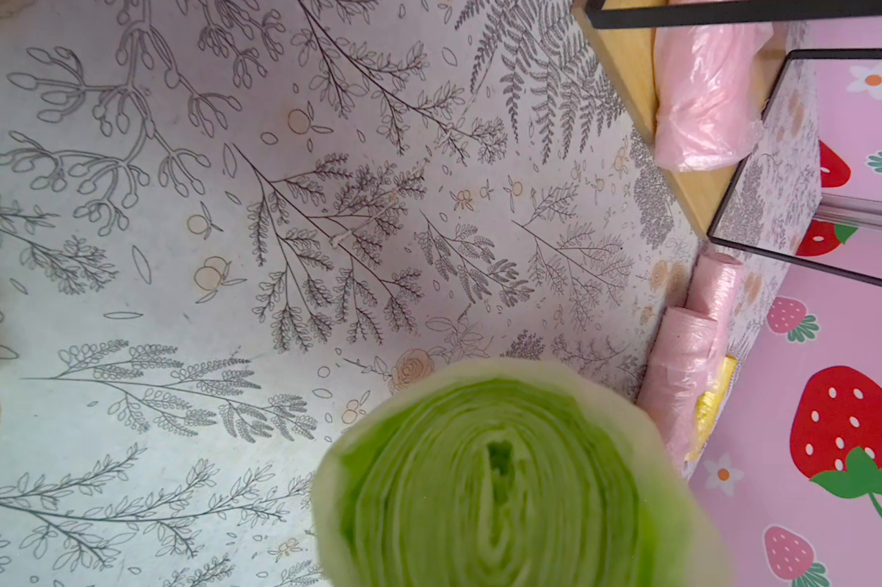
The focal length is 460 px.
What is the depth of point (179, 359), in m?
0.184
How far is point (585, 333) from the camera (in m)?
0.385
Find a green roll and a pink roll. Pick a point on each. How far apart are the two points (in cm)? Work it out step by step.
Green roll: at (523, 555), depth ≈ 7.1 cm
Pink roll: at (683, 344), depth ≈ 45.5 cm
Difference in the image plane ≈ 17.4 cm
Depth difference = 45.5 − 7.1 = 38.4 cm
Total distance = √(difference in the image plane² + depth difference²) = √(17.4² + 38.4²) = 42.2 cm
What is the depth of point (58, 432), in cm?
16.4
